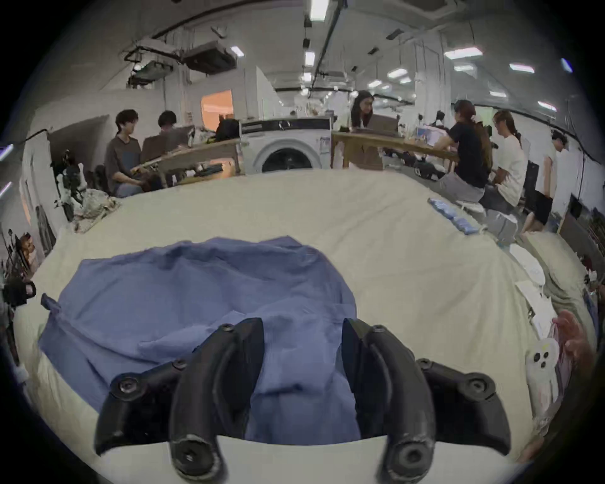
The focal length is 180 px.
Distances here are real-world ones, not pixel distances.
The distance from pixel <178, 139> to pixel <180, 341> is 66.5 inches.
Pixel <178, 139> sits 44.5 inches from the camera.
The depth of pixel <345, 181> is 25.0 inches.
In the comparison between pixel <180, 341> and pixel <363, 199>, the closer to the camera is pixel <180, 341>.
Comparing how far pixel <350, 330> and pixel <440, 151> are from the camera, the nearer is pixel <350, 330>.
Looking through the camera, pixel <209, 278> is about 8.4 inches away.
